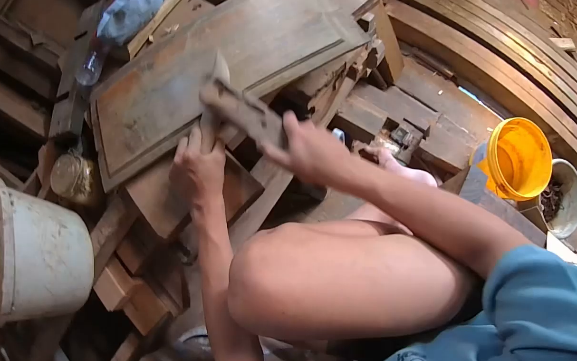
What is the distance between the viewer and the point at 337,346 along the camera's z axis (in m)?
0.456

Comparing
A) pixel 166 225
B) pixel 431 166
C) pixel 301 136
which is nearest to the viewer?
pixel 301 136

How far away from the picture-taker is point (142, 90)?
1.699 ft

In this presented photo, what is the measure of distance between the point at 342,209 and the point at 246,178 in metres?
0.690

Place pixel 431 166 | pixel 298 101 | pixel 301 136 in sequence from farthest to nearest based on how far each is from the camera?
pixel 431 166 → pixel 298 101 → pixel 301 136

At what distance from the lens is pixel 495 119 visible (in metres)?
1.113

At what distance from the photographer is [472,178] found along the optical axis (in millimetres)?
558

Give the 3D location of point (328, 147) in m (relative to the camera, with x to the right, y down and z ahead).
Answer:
(0.054, -0.045, 0.395)

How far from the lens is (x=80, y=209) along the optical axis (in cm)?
64.3

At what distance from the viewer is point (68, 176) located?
1.662 feet

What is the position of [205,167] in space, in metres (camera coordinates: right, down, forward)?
(-0.122, -0.020, 0.422)

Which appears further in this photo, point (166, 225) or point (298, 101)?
point (298, 101)

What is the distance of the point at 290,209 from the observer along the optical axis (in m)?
1.144

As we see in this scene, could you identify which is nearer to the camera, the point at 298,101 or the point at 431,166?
the point at 298,101

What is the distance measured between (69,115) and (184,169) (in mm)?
387

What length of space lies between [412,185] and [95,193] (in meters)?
0.646

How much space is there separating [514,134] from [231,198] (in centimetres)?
103.8

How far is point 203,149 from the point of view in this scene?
17.27 inches

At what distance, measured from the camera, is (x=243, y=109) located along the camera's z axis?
433 mm

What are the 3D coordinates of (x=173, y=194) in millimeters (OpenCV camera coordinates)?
(-199, 24, 480)

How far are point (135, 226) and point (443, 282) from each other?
0.624m

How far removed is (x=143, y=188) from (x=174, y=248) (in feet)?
0.649
